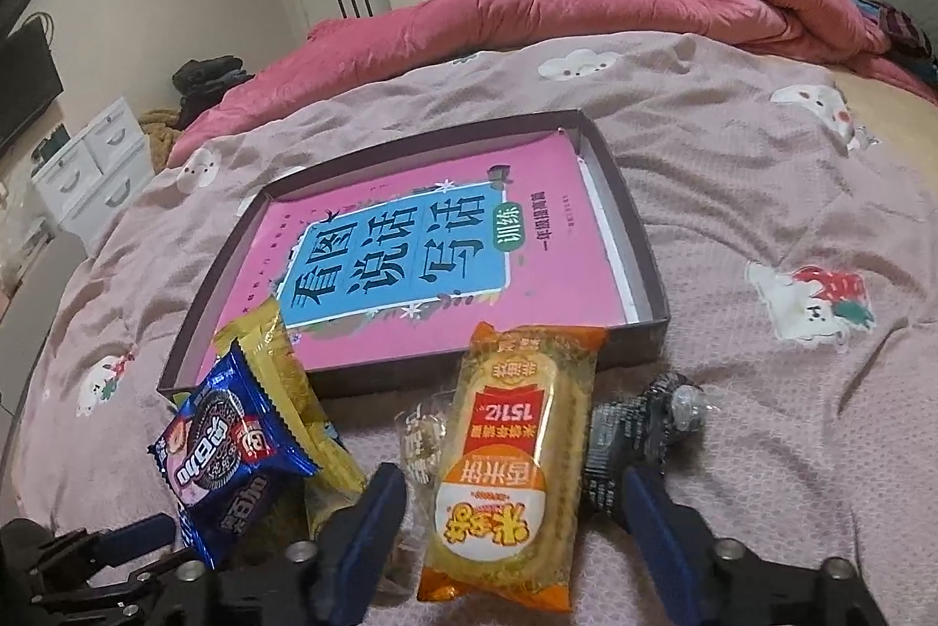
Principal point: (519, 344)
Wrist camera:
With axes x forward, y right, z down, give the vector in inches that goes from the camera to the orange rice-cracker pack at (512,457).
=> (4.7, -0.1, 1.1)
